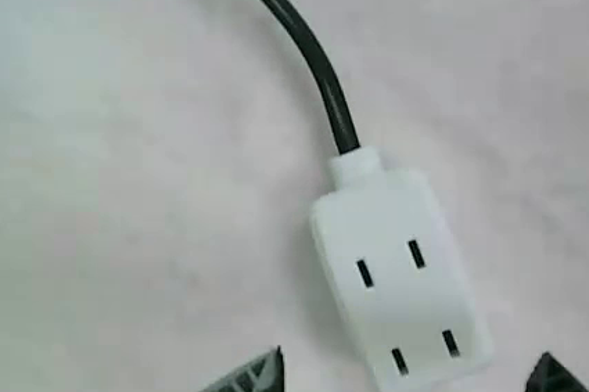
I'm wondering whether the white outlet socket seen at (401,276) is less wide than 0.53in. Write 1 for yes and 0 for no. 0
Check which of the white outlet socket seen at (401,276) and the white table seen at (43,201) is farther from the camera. My answer is the white table.
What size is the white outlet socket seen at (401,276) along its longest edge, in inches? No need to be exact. Approximately 2in.
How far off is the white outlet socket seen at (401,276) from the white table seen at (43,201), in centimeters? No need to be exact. Looks like 9cm.
